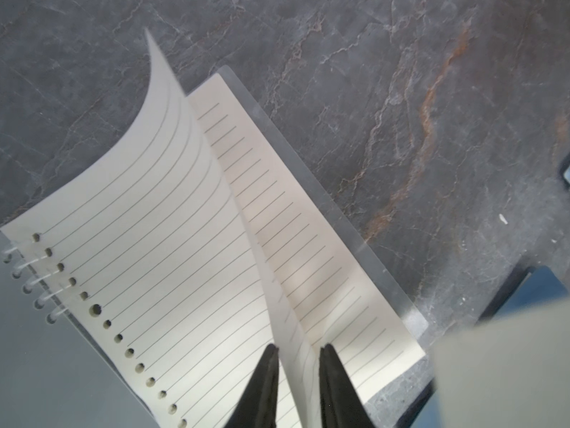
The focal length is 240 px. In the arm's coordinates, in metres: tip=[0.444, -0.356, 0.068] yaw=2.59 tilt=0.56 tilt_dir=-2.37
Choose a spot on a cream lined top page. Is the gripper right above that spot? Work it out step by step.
Cream lined top page: at (144, 229)
Going straight down, the gripper lands at: (287, 308)
Error right in the image ≈ -0.084 m
Error up in the image ≈ 0.047 m
Image right, in the arm's axes = (cos(yaw), sin(yaw)) = (cos(2.59), sin(2.59)) = (-0.852, 0.524)
Image up, in the arm's axes = (-sin(yaw), cos(yaw)) = (-0.524, -0.852)
Move = error right · image right + error up · image up = -0.084 · (-0.852, 0.524) + 0.047 · (-0.524, -0.852) = (0.047, -0.084) m
New position = tip + move = (0.444, -0.356) + (0.047, -0.084) = (0.491, -0.440) m
Length of the move = √(0.047² + (-0.084)²) = 0.096 m
Lined up (within 0.02 m)? 0.096 ≥ 0.02, so no
